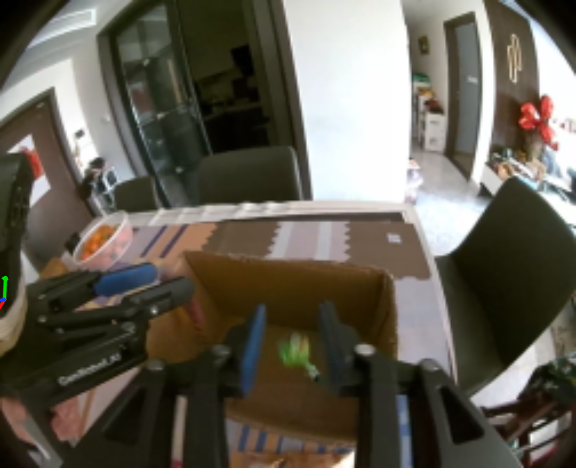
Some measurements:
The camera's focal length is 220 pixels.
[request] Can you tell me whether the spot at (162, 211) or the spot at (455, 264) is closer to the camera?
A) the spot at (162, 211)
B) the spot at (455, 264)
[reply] B
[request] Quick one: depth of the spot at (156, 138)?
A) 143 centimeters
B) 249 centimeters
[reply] A
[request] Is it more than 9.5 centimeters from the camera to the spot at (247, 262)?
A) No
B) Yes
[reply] B
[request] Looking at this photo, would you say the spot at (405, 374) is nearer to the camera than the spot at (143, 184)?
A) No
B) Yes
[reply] B
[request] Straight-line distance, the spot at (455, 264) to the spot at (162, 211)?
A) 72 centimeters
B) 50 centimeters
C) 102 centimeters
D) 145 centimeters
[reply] C
